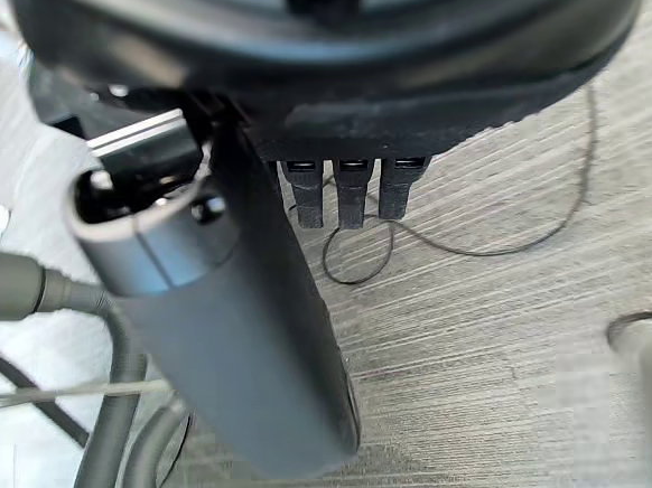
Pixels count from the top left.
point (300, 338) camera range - 6 cm
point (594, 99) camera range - 53 cm
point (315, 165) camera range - 12 cm
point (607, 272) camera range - 48 cm
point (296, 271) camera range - 6 cm
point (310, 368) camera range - 6 cm
